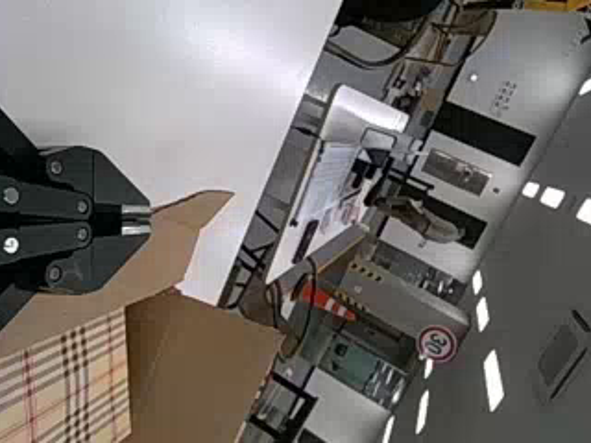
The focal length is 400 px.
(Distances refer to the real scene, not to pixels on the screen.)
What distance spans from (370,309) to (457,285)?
129.55 inches

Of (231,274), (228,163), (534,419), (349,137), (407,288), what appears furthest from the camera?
(407,288)

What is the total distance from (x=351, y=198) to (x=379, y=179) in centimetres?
13.1

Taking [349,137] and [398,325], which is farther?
[398,325]

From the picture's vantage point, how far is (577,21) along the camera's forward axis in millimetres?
8470

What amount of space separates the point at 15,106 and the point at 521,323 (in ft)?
19.519

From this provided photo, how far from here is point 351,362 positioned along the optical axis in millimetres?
11108

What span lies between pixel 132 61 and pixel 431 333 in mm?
4949

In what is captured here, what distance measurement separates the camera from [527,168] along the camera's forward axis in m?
9.300

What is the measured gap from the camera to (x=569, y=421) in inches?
119.68

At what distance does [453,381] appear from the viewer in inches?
269.13

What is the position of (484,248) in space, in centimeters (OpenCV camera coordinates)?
(480.3, 68.1, 993.0)

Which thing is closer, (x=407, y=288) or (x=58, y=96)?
(x=58, y=96)

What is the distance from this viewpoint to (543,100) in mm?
8970

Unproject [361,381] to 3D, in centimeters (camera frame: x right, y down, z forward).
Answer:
(181.6, 441.6, 1095.3)

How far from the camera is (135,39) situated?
0.262 meters

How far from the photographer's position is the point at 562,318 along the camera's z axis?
403.4 centimetres

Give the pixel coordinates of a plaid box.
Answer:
(58, 379)
